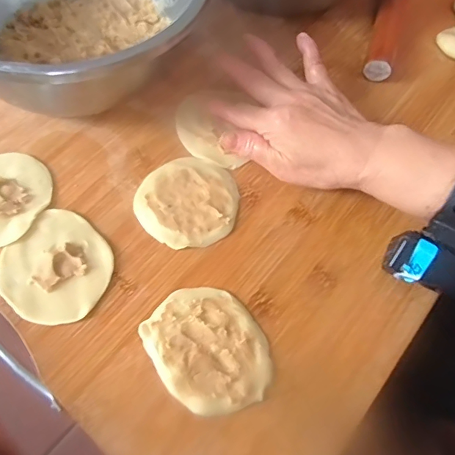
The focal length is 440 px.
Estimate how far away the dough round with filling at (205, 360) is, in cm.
30.2
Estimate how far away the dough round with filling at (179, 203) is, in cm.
34.9
